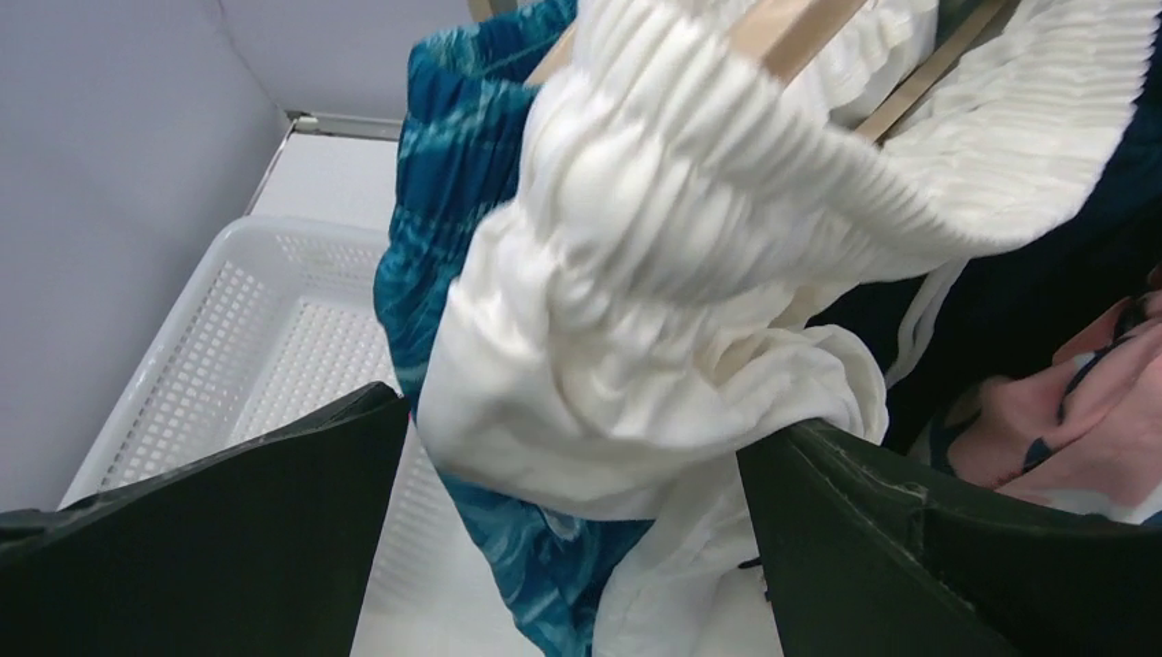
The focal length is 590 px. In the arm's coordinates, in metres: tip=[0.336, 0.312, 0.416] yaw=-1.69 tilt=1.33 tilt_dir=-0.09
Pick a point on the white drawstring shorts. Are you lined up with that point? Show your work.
White drawstring shorts: at (658, 247)
Where the gripper would land if lowered vertically: (567, 398)
Offset right in the picture ≈ 0.023 m
Offset up in the picture ≈ -0.003 m
Picture right, in the arm's axes = (cos(yaw), sin(yaw)) = (cos(-1.69), sin(-1.69)) = (-0.119, -0.993)
Picture up, in the arm's axes = (-sin(yaw), cos(yaw)) = (0.993, -0.119)
Move = offset right × picture right + offset up × picture up = 0.023 × (-0.119, -0.993) + (-0.003) × (0.993, -0.119) = (-0.006, -0.022) m
Goal = tip + move = (0.336, 0.312) + (-0.006, -0.022) = (0.330, 0.290) m
Distance to move = √((-0.006)² + (-0.022)²) = 0.023 m
Lined up (within 0.02 m)? 0.023 ≥ 0.02, so no
